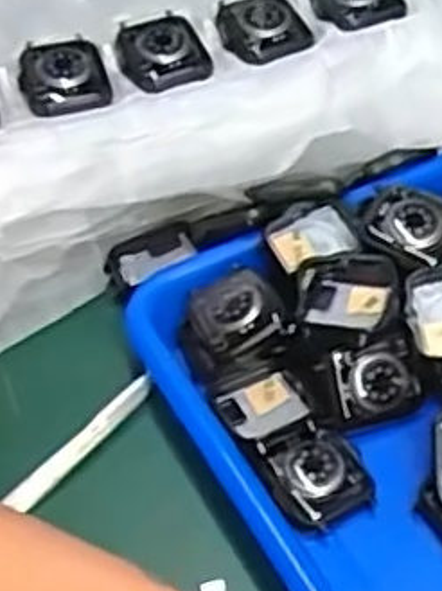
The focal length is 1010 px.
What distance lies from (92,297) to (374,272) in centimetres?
13.1

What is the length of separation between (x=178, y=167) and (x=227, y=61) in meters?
0.060

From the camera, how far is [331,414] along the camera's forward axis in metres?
0.411

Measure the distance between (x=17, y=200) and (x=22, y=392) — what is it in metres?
0.085

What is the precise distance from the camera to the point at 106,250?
488mm

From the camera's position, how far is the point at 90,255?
1.552 ft

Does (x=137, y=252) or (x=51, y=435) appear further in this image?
(x=137, y=252)

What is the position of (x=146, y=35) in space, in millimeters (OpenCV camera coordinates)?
(-35, -121, 474)

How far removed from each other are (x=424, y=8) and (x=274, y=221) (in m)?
0.128

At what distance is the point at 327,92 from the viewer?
454 millimetres

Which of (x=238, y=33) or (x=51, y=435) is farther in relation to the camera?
(x=238, y=33)

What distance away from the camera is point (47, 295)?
18.24 inches

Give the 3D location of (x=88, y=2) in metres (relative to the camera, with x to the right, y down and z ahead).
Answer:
(-0.065, -0.145, 0.506)

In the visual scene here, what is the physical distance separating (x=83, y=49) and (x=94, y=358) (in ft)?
0.467

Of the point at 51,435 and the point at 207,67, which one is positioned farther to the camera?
the point at 207,67

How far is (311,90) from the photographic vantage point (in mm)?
454

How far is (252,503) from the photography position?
15.43 inches

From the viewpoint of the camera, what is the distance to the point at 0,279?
1.482 feet

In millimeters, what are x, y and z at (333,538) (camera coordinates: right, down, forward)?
(43, 93, 388)

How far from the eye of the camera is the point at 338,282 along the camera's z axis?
1.426 ft
